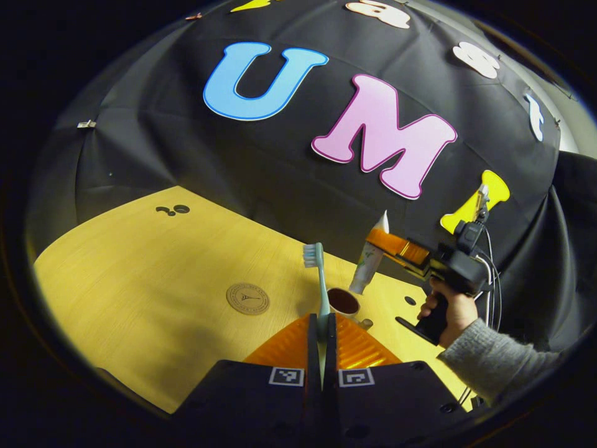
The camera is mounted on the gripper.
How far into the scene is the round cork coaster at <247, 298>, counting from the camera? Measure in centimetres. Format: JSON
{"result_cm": 38.1}
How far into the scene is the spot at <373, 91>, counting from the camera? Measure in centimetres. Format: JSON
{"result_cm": 38.4}
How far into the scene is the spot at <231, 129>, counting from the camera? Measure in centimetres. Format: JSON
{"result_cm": 49.9}
